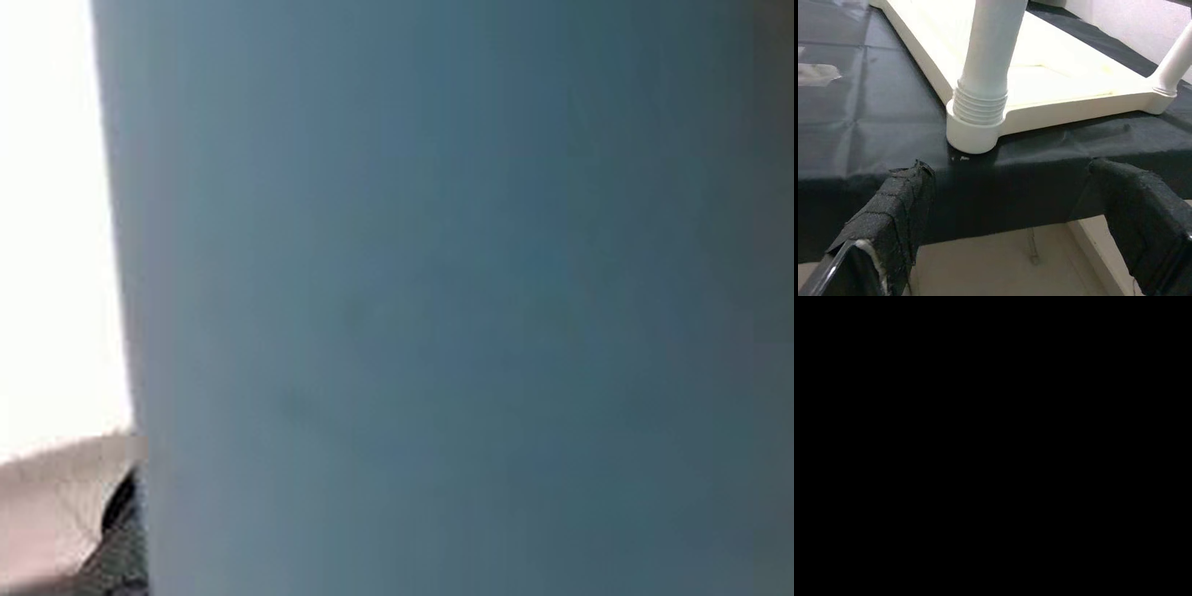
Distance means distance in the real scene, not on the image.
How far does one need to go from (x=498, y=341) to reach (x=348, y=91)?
0.41 inches

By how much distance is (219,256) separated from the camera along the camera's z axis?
0.046 metres

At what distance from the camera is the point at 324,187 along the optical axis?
1.67 inches

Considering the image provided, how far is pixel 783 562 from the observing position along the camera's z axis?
0.148ft

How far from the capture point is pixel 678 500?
0.145ft

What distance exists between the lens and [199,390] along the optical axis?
0.165 feet

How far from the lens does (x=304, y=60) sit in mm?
41

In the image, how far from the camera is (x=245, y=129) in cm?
4.3

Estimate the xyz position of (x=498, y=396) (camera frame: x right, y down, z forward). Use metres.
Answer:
(0.004, 0.004, 0.043)

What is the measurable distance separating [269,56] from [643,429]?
0.019 meters

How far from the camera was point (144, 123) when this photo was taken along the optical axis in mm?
47

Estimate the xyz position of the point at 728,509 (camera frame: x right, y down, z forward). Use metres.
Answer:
(0.012, 0.008, 0.044)

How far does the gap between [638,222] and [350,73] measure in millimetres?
11

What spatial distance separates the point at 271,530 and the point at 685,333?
20 millimetres

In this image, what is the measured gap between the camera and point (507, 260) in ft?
0.135

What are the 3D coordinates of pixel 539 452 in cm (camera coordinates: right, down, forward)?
(0.5, 0.6, 4.4)
